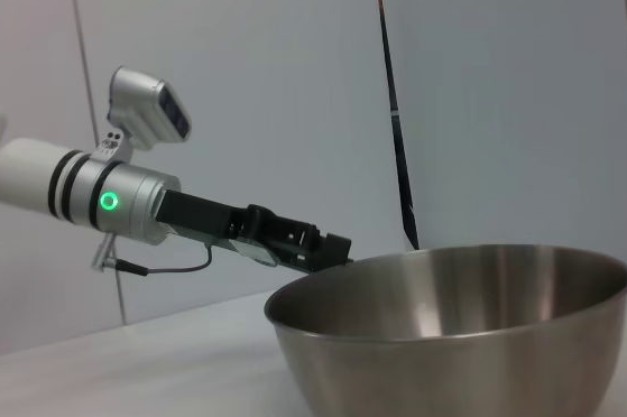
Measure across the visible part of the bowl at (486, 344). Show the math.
Physical size ≈ 18.0 cm
Opposite edges: (280, 345), (619, 345)
Size in the image = 619 - 280 = 339 px
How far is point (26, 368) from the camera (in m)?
0.694
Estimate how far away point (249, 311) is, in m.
0.791
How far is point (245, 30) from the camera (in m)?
0.860
